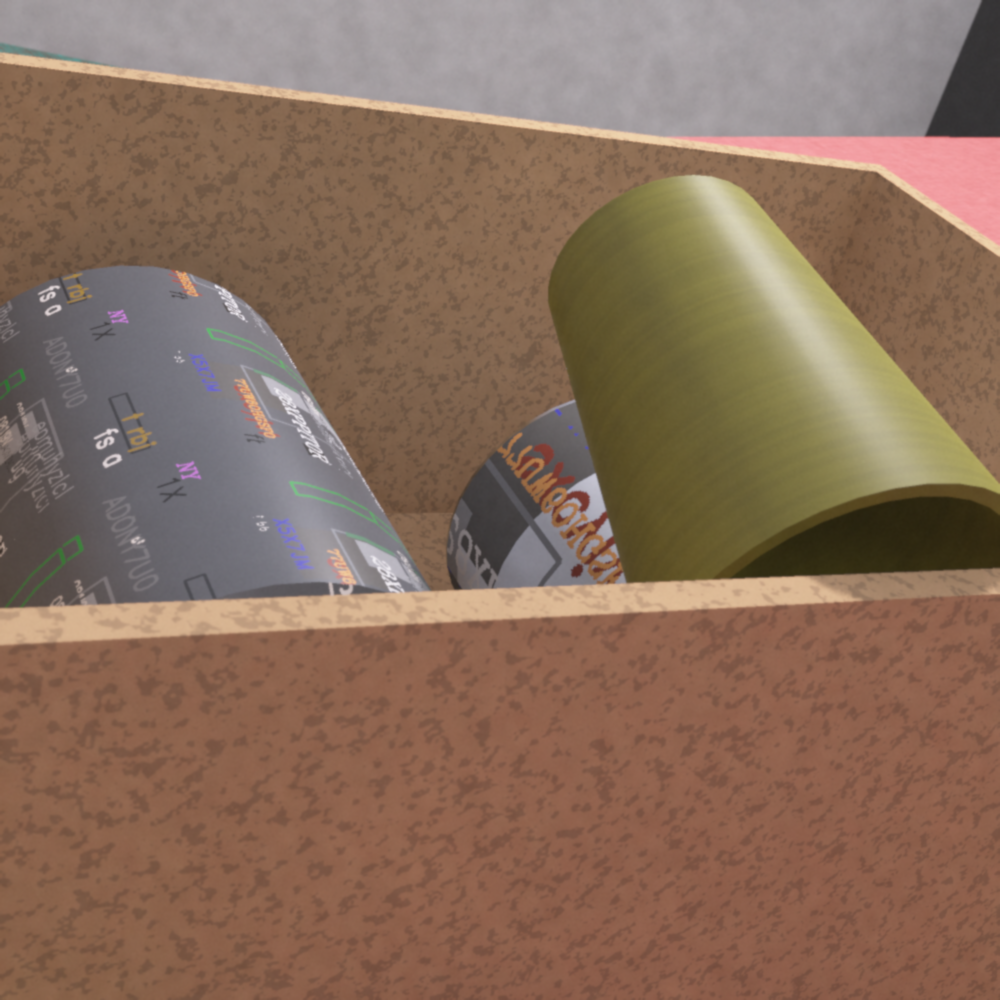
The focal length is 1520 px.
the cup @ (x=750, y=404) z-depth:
0.247 metres
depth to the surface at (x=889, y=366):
0.260 metres
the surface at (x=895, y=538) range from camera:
0.285 metres
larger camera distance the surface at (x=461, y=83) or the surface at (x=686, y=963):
The surface at (x=461, y=83)
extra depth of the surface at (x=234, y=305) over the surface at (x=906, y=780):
0.077 metres
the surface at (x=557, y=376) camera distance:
0.430 metres
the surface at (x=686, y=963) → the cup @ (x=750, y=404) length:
0.097 metres
